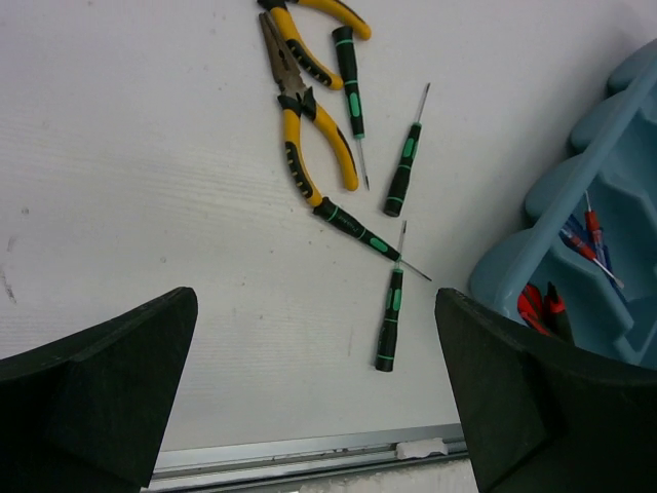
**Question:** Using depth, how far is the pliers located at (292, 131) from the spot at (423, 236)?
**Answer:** It's about 17.0 cm.

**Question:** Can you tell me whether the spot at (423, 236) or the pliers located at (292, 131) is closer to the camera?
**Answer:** The pliers located at (292, 131).

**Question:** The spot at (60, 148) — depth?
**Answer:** Around 27.0 cm.

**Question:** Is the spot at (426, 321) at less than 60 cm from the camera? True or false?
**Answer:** true

